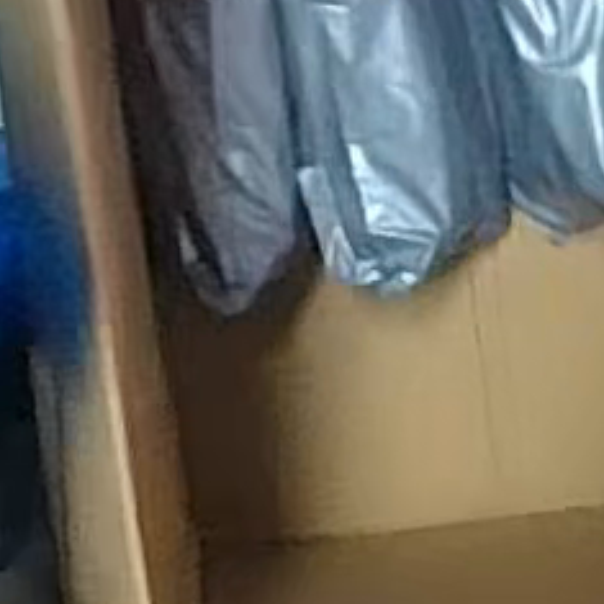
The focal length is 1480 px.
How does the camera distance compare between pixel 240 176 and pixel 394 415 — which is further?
pixel 394 415

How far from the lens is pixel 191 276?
0.68 metres

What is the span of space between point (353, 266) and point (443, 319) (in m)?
0.13

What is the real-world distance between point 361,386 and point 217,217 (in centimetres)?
16.1

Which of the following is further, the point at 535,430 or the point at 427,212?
the point at 535,430

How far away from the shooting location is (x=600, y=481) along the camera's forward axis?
837 millimetres

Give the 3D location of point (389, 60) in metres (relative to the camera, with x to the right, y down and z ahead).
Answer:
(0.041, -0.112, 0.700)

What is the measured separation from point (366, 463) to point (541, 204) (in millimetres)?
172

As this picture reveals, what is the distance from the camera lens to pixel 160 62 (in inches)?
27.34

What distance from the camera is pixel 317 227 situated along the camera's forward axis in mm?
708

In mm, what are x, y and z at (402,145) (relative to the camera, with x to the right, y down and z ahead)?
(47, -73, 701)

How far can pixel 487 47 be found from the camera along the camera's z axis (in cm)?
76.4

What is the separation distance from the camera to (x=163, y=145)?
69.0 cm

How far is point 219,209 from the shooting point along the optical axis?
27.13 inches

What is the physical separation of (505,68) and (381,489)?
9.27 inches

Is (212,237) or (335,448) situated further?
(335,448)

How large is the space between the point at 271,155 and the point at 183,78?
5.2 cm

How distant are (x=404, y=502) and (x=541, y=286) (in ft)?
0.47

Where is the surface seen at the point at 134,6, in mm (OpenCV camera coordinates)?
(-75, -134, 701)

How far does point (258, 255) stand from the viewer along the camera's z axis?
694mm

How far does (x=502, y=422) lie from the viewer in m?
0.83
